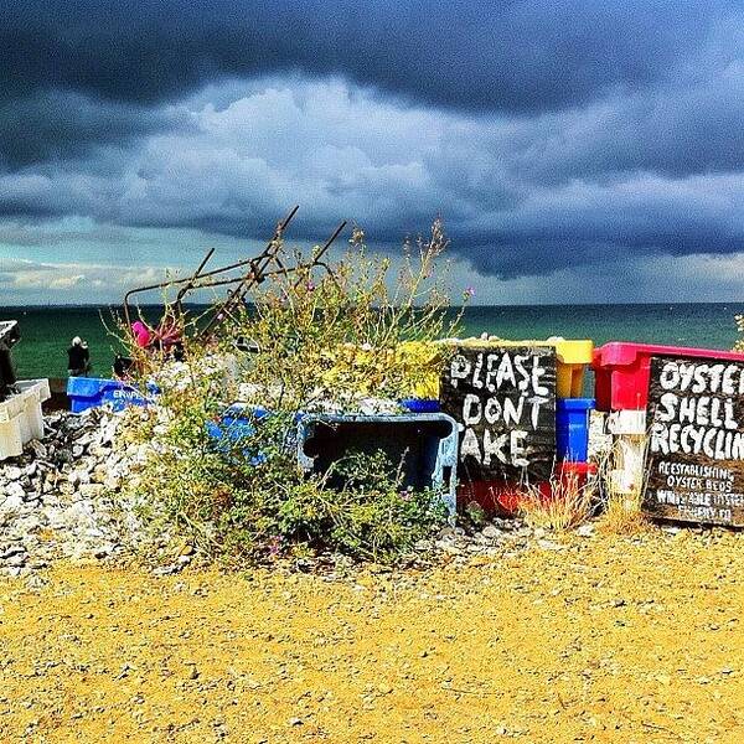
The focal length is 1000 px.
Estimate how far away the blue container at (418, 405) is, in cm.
834.8
